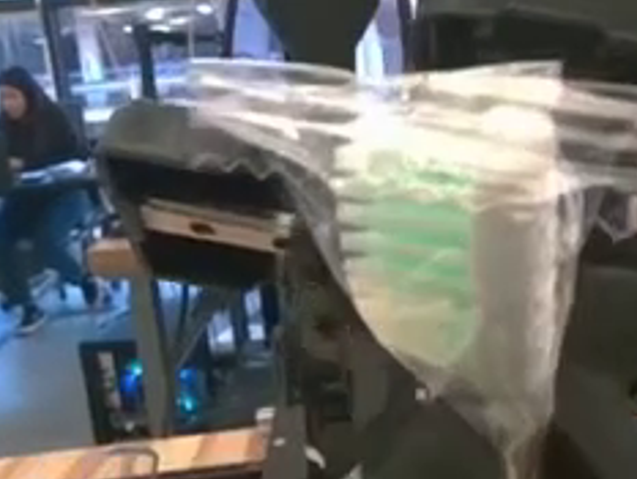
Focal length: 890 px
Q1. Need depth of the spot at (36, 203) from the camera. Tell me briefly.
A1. Looks like 3.97 metres.

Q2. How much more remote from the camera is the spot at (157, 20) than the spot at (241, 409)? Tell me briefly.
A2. About 1.68 metres further away.

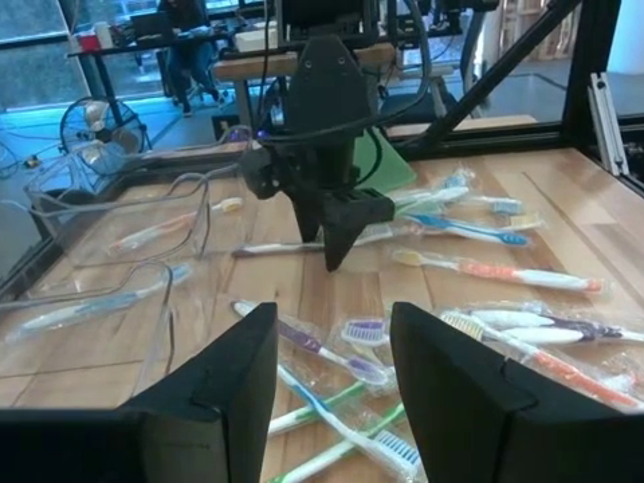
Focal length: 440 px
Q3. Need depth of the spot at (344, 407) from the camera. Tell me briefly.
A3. Looks like 0.30 metres.

